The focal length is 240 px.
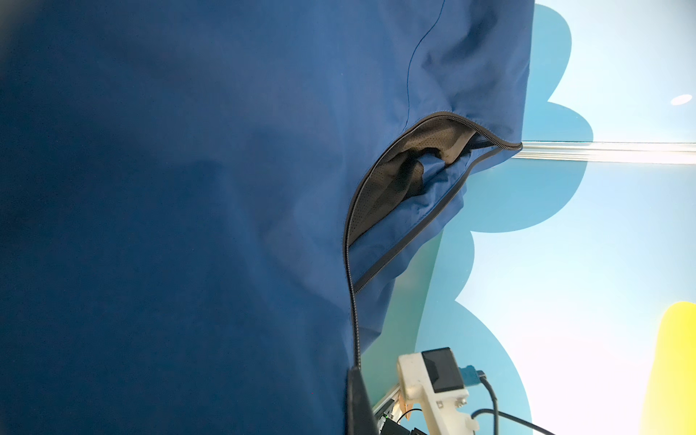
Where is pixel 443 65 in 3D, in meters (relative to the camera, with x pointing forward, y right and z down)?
(0.197, 0.080, -0.126)

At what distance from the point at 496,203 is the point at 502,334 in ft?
1.107

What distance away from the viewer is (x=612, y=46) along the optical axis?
0.428 metres

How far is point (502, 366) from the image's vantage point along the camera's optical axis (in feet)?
2.069

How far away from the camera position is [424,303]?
73.7cm

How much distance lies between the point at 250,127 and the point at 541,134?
0.821 metres

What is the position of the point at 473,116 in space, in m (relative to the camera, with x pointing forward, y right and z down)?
(0.228, 0.121, -0.102)

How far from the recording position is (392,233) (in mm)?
225

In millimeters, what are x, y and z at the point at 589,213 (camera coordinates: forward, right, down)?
(605, 610, -45)

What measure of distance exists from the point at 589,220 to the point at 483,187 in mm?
250

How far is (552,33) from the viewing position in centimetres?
44.7

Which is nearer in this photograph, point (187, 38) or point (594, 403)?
point (187, 38)

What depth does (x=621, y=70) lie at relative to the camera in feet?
1.493

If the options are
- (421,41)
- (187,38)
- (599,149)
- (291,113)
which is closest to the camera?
(187,38)

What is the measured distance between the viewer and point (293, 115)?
0.097m

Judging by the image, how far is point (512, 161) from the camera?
0.712m

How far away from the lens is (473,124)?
9.07 inches

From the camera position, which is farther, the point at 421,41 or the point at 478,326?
the point at 478,326

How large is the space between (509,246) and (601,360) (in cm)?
29.1

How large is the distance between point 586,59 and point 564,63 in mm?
31

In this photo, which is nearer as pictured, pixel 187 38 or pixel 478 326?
pixel 187 38

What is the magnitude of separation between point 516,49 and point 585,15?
41.1 centimetres

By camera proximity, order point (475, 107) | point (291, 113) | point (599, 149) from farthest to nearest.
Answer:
1. point (599, 149)
2. point (475, 107)
3. point (291, 113)
